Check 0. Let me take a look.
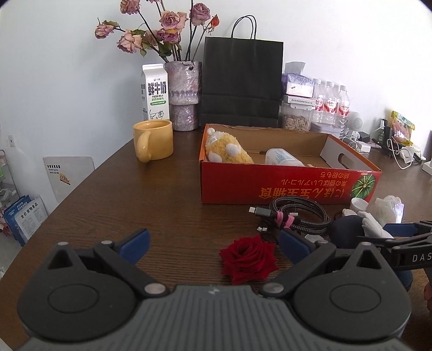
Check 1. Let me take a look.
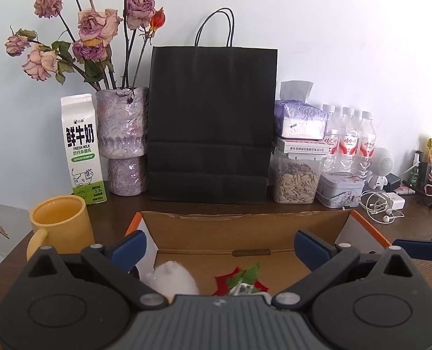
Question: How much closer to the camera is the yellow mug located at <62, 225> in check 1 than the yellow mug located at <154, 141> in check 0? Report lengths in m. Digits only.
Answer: 0.175

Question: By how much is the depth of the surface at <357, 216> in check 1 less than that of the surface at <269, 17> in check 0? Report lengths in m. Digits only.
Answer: 0.235

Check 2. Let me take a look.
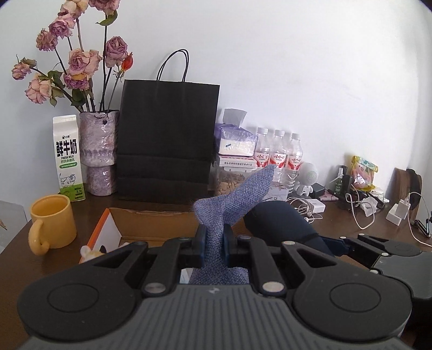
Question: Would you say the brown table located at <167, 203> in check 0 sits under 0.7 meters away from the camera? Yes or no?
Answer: Yes.

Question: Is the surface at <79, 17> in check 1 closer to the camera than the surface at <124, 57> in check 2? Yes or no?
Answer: Yes.

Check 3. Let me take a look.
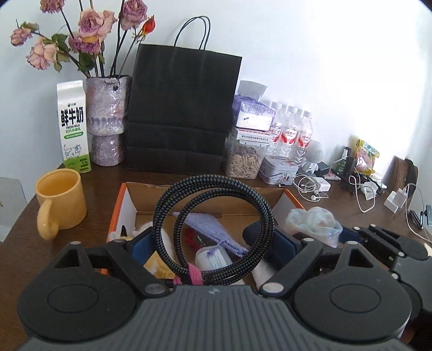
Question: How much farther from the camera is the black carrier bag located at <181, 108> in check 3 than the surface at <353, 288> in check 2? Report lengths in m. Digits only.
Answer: 0.417

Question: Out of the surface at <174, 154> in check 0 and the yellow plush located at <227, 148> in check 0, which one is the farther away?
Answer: surface at <174, 154> in check 0

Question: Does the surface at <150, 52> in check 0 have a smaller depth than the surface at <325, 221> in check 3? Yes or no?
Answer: No.

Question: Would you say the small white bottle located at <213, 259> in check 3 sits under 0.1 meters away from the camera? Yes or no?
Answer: No.

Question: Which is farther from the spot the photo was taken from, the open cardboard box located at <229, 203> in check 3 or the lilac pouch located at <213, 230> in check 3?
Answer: open cardboard box

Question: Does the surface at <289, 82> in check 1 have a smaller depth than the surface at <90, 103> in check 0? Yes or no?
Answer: Yes.

